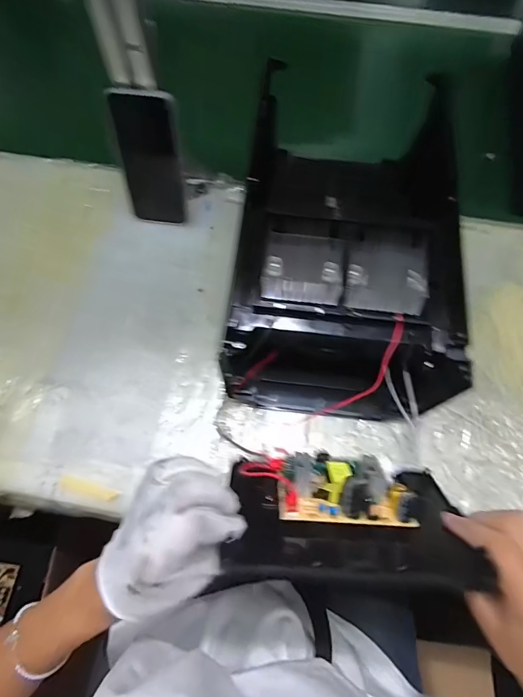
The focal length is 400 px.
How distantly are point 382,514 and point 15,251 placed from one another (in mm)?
516

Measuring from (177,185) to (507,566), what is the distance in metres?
0.468

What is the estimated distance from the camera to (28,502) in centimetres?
38.8

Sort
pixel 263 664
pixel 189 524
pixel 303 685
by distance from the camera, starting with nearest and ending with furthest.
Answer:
pixel 189 524 < pixel 303 685 < pixel 263 664

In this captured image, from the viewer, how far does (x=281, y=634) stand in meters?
0.418

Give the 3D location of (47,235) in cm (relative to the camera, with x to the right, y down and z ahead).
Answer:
(-28.0, -14.8, 52.5)

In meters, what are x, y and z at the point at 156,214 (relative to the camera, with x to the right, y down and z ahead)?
(-0.127, -0.163, 0.489)

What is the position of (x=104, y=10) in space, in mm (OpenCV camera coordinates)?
(-133, -286, 341)

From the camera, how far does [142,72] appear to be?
38.4cm

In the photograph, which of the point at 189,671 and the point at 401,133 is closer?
the point at 189,671

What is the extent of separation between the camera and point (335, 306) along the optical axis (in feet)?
1.164

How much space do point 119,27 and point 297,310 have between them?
0.959 ft

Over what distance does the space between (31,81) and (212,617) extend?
7.242 feet

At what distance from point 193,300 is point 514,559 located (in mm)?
377

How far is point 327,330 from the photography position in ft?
1.176

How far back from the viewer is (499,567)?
0.883 feet

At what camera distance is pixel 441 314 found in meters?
0.351

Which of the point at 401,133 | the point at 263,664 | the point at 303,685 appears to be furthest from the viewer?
the point at 401,133

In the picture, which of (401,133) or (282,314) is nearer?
(282,314)

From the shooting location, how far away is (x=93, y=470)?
0.399 metres

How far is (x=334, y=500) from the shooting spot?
1.030 ft

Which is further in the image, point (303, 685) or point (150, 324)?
point (150, 324)

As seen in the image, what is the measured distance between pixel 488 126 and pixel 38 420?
28.42 inches
